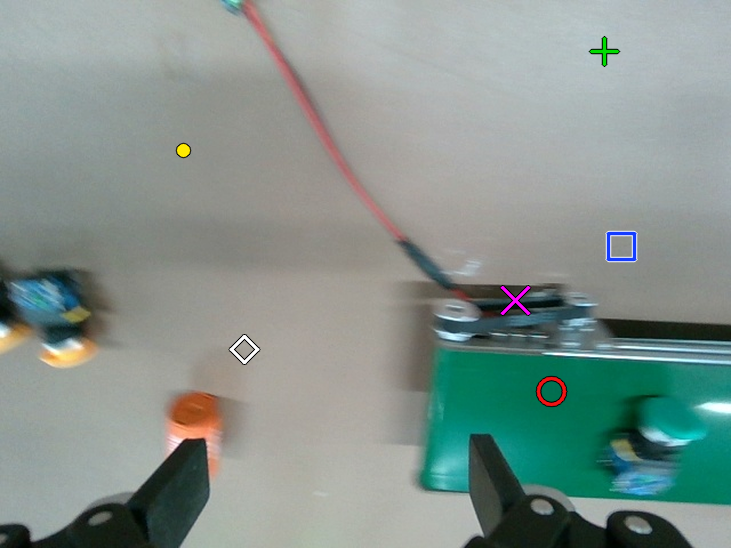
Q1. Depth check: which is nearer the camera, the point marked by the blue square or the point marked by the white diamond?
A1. The point marked by the blue square.

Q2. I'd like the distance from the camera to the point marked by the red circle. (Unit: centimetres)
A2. 33.0 cm.

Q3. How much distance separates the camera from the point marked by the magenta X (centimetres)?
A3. 33.7 cm.

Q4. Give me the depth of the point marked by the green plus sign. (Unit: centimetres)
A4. 28.9 cm.

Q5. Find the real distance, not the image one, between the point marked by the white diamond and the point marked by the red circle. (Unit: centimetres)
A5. 26.1 cm.

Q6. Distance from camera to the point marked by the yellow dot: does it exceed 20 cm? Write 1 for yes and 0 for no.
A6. 1

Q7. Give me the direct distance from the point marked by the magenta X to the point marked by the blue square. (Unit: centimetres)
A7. 10.0 cm.

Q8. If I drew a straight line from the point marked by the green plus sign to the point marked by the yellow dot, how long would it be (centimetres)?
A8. 29.9 cm.

